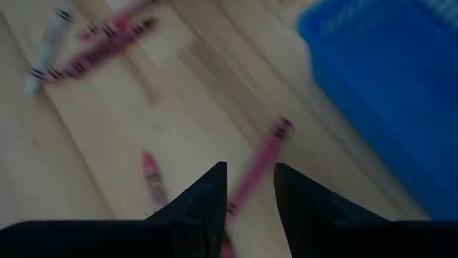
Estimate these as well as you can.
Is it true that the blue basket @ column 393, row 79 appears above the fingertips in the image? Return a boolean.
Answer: true
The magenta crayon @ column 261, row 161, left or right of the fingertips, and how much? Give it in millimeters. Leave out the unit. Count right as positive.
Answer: +10
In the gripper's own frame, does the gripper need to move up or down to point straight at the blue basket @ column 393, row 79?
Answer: up
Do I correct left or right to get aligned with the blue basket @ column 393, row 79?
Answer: right
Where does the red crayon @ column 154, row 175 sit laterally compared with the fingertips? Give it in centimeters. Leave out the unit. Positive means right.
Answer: -6.7
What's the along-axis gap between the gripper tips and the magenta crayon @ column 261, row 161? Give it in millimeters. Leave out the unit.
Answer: 48
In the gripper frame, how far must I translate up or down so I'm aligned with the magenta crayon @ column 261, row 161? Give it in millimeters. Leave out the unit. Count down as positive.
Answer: +21
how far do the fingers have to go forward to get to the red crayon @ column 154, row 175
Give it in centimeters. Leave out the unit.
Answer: 5.4
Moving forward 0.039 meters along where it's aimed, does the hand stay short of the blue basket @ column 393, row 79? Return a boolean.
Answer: true
